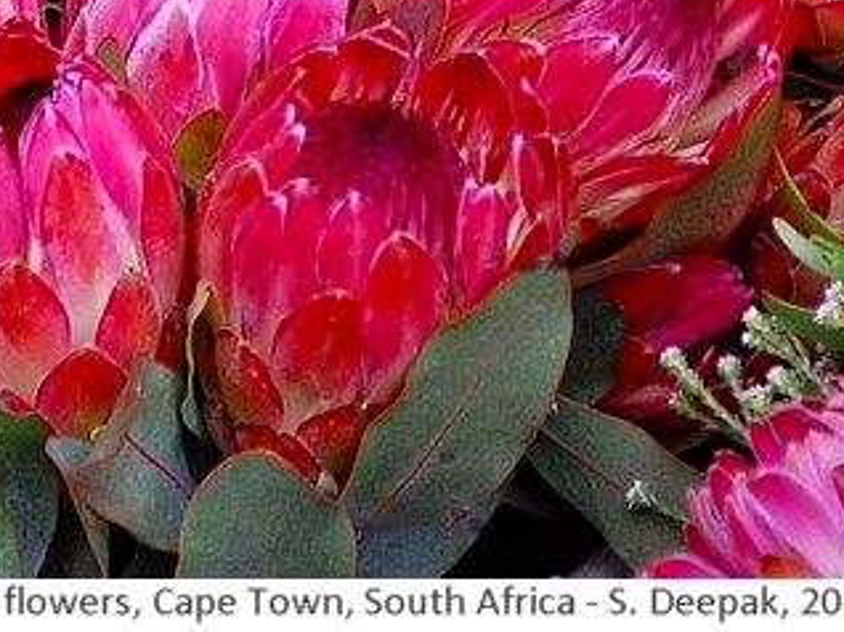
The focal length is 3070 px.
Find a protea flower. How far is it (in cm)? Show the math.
Location: (362, 235)
Edges: (218, 442), (484, 54)
Span in the image = √((484 − 218)² + (442 − 54)²) = 470 px
True span ≈ 10.9 cm
Distance = focal length × true span / span in the image = 3070 × 10.9 / 470 = 71.2 cm
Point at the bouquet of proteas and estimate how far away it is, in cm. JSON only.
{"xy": [75, 54], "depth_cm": 73.6}
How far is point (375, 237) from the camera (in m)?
0.700
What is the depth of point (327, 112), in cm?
71.0
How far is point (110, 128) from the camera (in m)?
0.709
